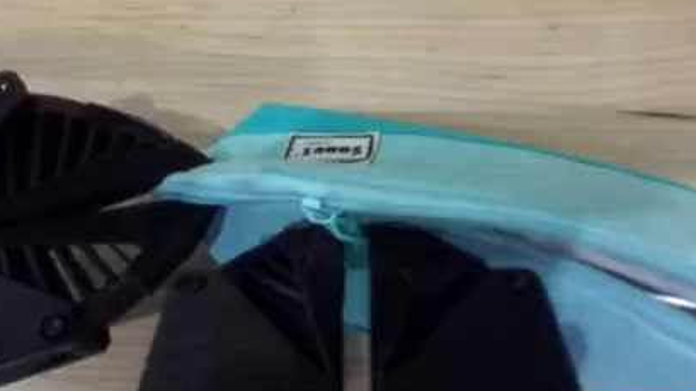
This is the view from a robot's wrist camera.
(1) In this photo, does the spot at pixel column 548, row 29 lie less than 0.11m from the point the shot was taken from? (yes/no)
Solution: no
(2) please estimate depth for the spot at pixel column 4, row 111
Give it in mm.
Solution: 183mm
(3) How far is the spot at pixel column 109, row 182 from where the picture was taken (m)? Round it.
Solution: 0.20m
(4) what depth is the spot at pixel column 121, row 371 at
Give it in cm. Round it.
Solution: 28cm
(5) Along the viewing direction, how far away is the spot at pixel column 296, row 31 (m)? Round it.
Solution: 0.27m
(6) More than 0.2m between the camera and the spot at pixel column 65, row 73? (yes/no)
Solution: yes
